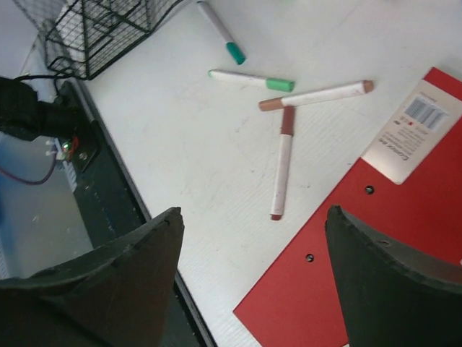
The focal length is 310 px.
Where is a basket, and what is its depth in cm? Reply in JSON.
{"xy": [91, 29], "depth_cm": 57.5}
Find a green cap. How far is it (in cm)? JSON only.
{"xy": [278, 84], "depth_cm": 34.1}
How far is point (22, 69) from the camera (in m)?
0.74
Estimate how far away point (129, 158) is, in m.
0.49
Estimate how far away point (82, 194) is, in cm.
55.7
